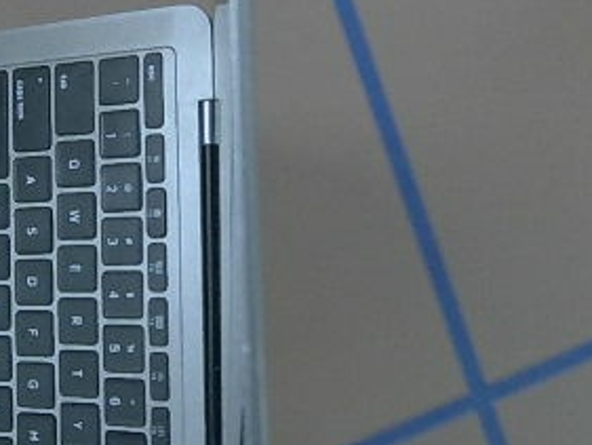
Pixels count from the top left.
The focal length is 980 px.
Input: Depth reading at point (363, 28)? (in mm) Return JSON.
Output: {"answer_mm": 490}
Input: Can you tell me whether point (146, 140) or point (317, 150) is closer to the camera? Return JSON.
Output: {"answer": "point (146, 140)"}
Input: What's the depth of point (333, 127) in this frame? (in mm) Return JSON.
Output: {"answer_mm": 485}
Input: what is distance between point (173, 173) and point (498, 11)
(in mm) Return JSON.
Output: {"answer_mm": 238}
